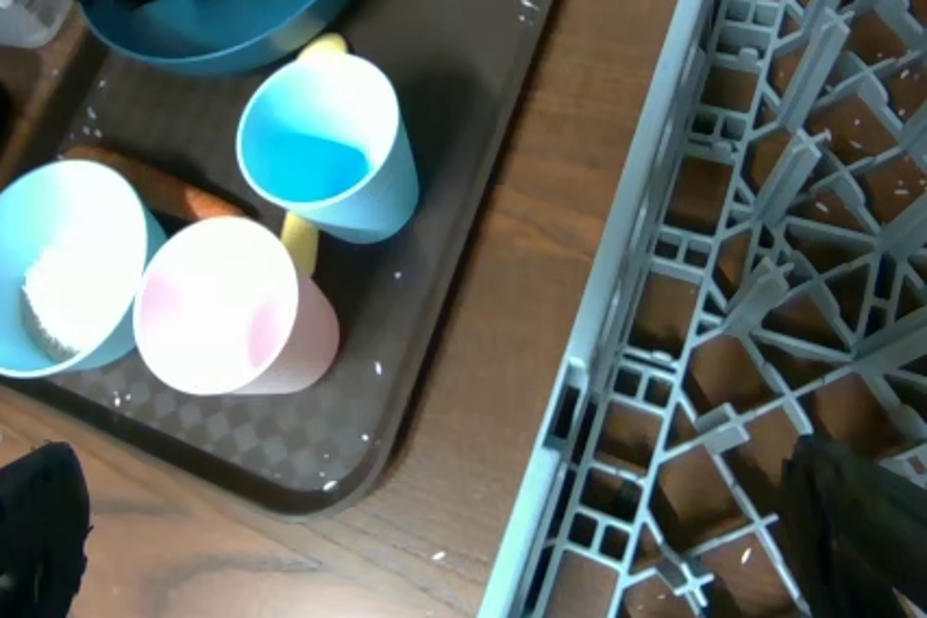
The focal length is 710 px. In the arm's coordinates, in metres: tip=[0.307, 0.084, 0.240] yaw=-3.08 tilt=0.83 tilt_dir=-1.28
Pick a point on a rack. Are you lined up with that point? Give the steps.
Rack: at (862, 181)
Going straight down, the gripper lands at: (531, 511)
Error right in the picture ~ 0.153 m
Error up in the picture ~ 0.146 m
Picture right, in the arm's axes = (cos(yaw), sin(yaw)) = (cos(-3.08), sin(-3.08)) = (-0.998, -0.062)
Picture up, in the arm's axes = (-sin(yaw), cos(yaw)) = (0.062, -0.998)
Move = error right * picture right + error up * picture up = 0.153 * (-0.998, -0.062) + 0.146 * (0.062, -0.998) = (-0.144, -0.155) m
New position = tip + move = (0.307, 0.084) + (-0.144, -0.155) = (0.163, -0.071) m
Distance to move = sqrt((-0.144)**2 + (-0.155)**2) = 0.212 m
Lined up (within 0.02 m)? 0.212 >= 0.02, so no
